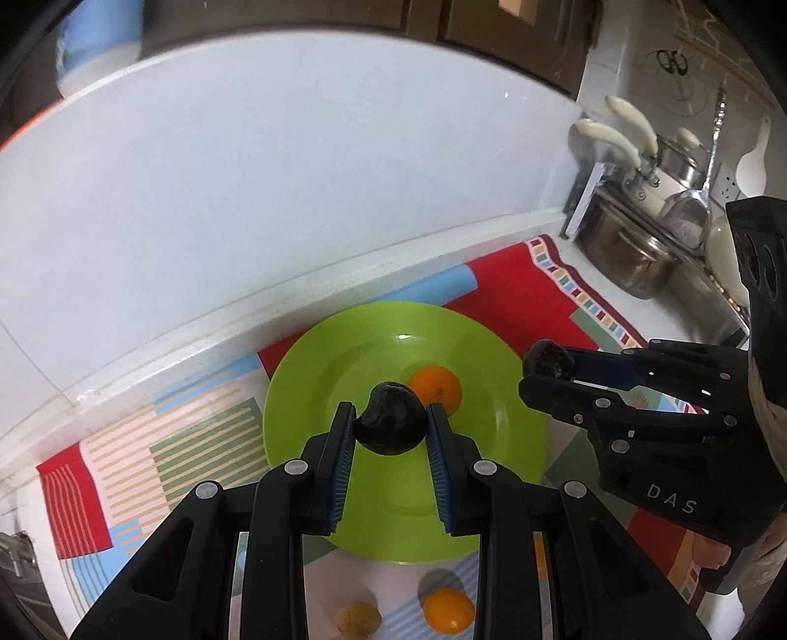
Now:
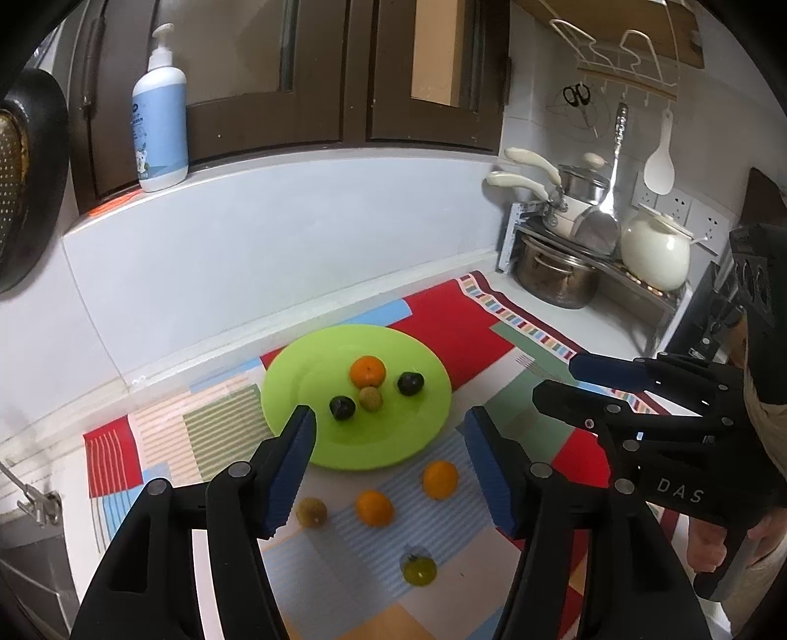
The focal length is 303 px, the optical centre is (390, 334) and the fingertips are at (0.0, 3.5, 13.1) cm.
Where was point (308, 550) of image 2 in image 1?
out of view
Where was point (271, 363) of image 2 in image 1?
[279, 363]
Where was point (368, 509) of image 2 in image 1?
[440, 613]
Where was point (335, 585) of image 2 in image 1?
out of view
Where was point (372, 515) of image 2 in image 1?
[445, 620]
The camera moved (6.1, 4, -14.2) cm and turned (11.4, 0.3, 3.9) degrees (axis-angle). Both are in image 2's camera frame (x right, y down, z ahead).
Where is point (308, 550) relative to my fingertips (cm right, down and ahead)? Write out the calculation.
In image 1: out of view, so can't triangulate
Depth ≈ 20.6 cm
Right of the camera ≈ -7.1 cm
Down from the camera ≈ 18.7 cm
Offset = (right, down, depth) - fingertips = (-7.1, 18.7, 20.6) - (0.0, 3.5, 13.1) = (-7.1, 15.2, 7.5) cm
Between the fingers? no
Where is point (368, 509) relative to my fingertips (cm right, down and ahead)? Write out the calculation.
In image 1: (440, 613)
Lens distortion: too large to triangulate
Depth ≈ 22.3 cm
Right of the camera ≈ -1.9 cm
Down from the camera ≈ 14.6 cm
Offset = (right, down, depth) - fingertips = (-1.9, 14.6, 22.3) - (0.0, 3.5, 13.1) = (-1.9, 11.1, 9.2) cm
Between the fingers? no
